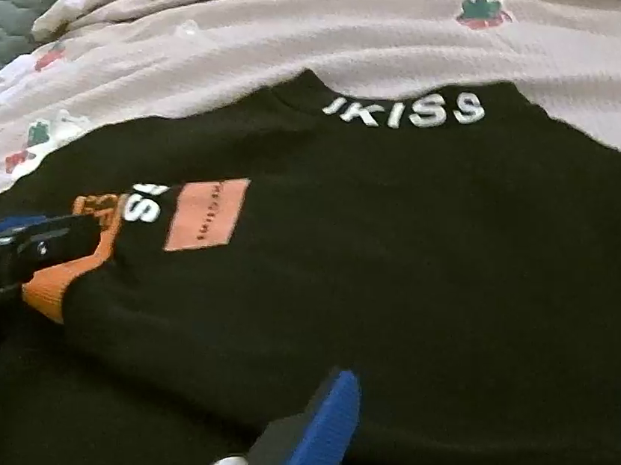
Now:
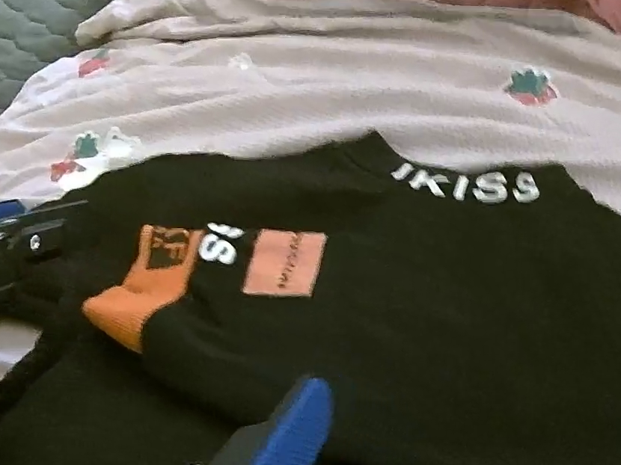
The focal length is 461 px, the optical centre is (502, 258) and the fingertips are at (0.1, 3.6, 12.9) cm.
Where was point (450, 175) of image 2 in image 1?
[385, 103]
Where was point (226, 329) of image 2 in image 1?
[144, 290]
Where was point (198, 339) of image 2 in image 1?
[117, 303]
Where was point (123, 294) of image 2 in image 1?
[57, 269]
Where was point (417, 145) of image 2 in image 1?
[356, 81]
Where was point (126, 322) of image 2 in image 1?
[52, 294]
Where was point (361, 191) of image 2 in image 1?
[290, 130]
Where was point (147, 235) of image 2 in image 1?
[79, 206]
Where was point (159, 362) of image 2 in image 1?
[81, 332]
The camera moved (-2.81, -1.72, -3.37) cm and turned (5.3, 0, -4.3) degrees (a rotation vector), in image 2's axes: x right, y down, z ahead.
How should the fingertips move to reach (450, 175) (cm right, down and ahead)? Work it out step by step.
In image 1: (385, 103)
Lens distortion: too large to triangulate
Depth ≈ 29.8 cm
Right of the camera = (x - centre x) * depth / focal length = (450 - 502) * 29.8 / 461 = -3.4 cm
Down from the camera = (y - centre y) * depth / focal length = (175 - 258) * 29.8 / 461 = -5.4 cm
From the fingertips = (right, down, depth) - fingertips = (-3.4, -5.4, 29.8) - (0.1, 3.6, 12.9) = (-3.5, -9.0, 16.9) cm
Would the fingertips close on that exact spot? no
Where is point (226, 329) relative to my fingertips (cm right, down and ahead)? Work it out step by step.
In image 1: (144, 290)
Lens distortion: too large to triangulate
Depth ≈ 19.7 cm
Right of the camera ≈ -13.7 cm
Down from the camera ≈ 3.5 cm
From the fingertips = (right, down, depth) - fingertips = (-13.7, 3.5, 19.7) - (0.1, 3.6, 12.9) = (-13.8, -0.1, 6.8) cm
Would the fingertips close on that exact spot? no
